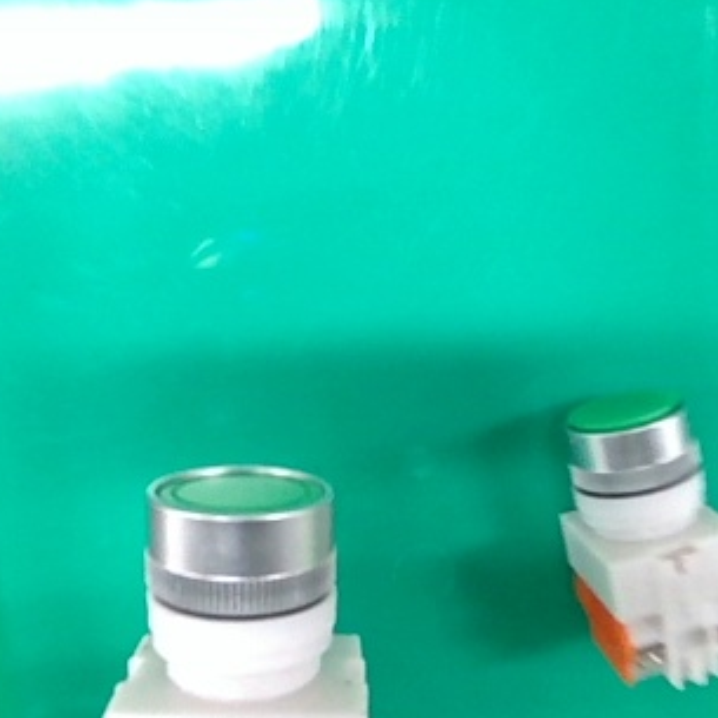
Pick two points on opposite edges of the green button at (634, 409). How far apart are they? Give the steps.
Actual span ≈ 2.5 cm
Edges: (567, 421), (681, 402)
Apparent span = sqrt((681 - 567)^2 + (421 - 402)^2) = 116 px
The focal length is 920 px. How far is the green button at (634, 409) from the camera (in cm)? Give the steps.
Depth = focal length * actual span / apparent span = 920 * 2.5 / 116 = 19.8 cm
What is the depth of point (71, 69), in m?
0.195
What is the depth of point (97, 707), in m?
0.239
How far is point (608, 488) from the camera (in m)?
0.200
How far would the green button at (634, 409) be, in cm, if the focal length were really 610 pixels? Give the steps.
Depth = focal length * actual span / apparent span = 610 * 2.5 / 116 = 13.1 cm
